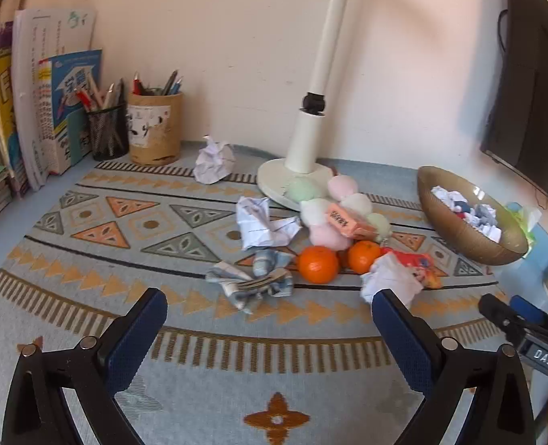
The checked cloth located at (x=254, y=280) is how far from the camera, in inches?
Roughly 8.3 inches.

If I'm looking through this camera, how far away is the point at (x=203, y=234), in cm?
Roughly 26.6 centimetres from the viewpoint.

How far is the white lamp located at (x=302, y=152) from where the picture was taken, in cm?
I'd estimate 37.7 centimetres.

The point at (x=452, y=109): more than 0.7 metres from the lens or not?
no

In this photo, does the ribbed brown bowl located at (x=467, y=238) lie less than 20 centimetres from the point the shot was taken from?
no

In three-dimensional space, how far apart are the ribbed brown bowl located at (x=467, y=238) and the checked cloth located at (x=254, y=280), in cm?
I get 29.3 centimetres.

